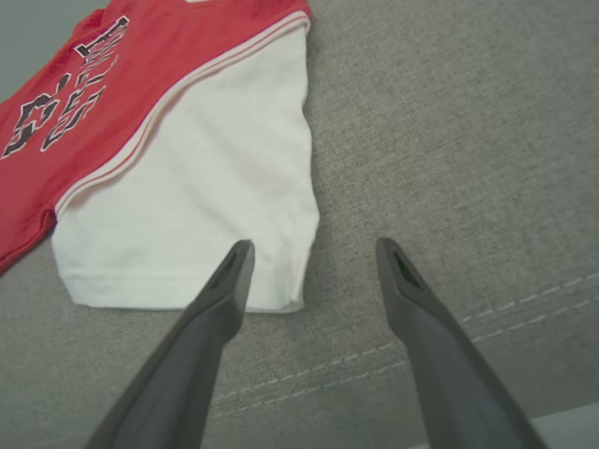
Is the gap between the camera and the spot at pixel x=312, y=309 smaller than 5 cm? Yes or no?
no
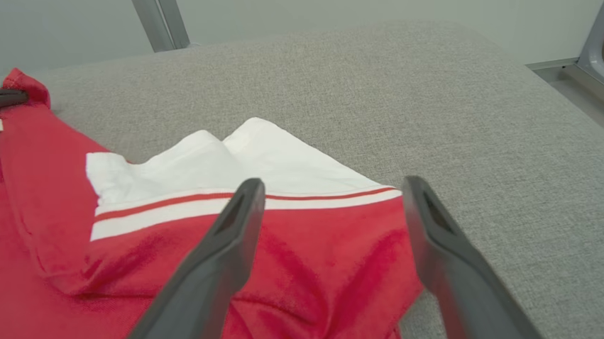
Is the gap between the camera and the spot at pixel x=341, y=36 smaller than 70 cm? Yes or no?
yes
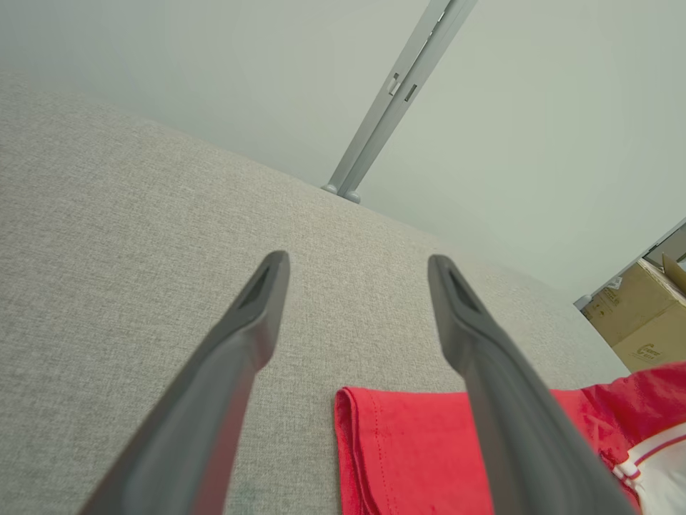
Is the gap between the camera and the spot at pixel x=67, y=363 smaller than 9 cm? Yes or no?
no
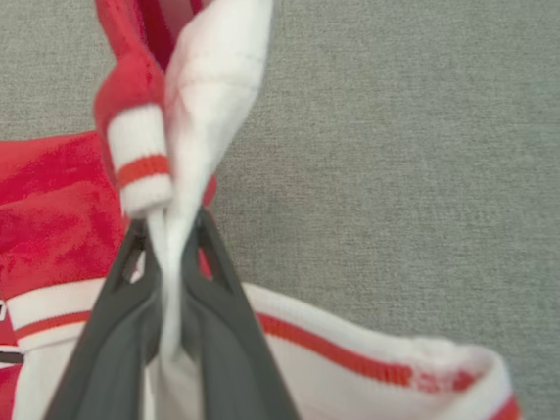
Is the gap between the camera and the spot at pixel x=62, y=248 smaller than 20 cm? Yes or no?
yes
